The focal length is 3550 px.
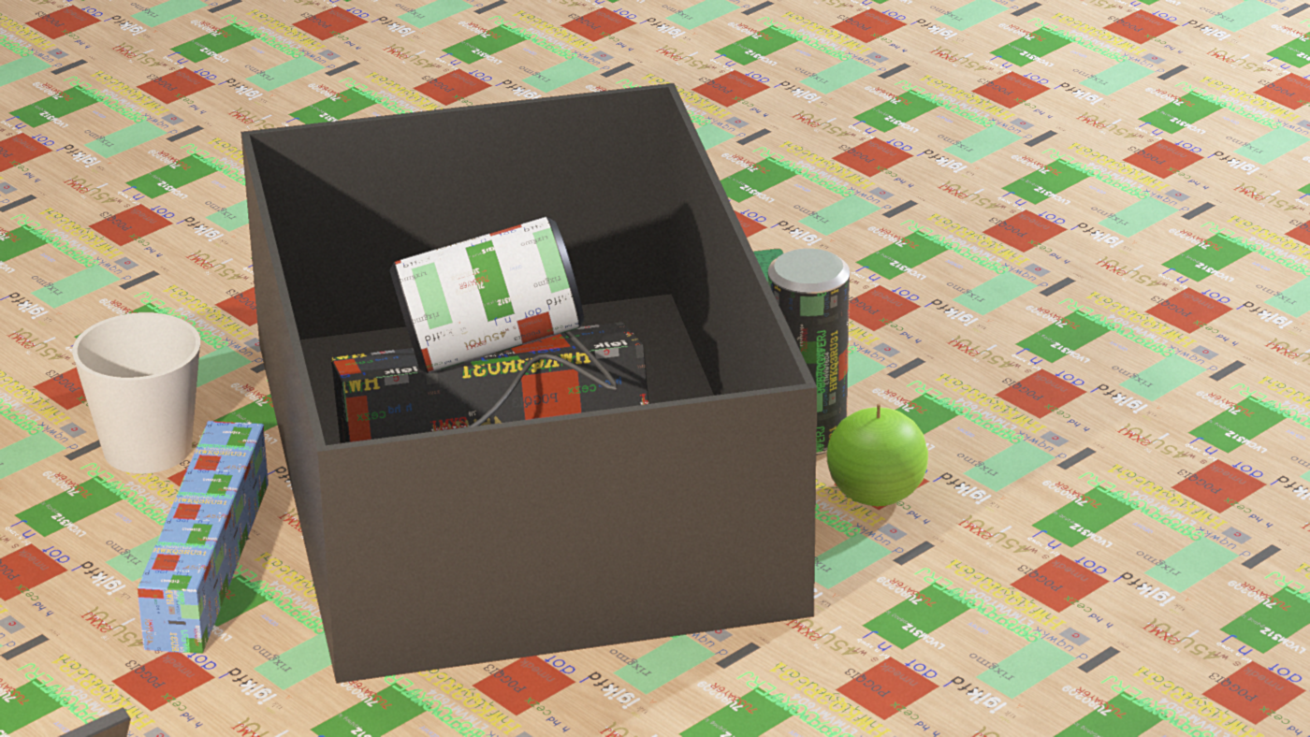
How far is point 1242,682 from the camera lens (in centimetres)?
214.7

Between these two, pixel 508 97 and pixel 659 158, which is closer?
pixel 659 158

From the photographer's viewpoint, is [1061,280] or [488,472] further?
[1061,280]

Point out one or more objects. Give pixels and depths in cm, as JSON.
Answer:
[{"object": "cup", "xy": [140, 388], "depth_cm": 230.7}, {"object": "can", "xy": [487, 295], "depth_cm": 223.1}]

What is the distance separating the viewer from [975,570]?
224.9 centimetres

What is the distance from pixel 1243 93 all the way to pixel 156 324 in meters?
0.915

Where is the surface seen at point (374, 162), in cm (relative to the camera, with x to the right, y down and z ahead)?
(-19.2, -14.1, 242.7)

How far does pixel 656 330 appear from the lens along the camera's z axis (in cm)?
249.2

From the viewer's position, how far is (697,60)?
284.4cm

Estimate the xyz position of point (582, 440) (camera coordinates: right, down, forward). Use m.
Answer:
(-0.043, 0.042, 2.103)

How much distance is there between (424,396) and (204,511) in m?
0.160

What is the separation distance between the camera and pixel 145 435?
233.3cm

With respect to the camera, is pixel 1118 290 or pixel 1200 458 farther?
pixel 1118 290

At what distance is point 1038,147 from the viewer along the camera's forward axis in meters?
2.715

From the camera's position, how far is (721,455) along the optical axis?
6.989 feet

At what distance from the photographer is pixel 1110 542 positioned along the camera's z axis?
2272 mm

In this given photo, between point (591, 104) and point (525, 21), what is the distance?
48.2cm

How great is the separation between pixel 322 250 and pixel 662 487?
0.426m
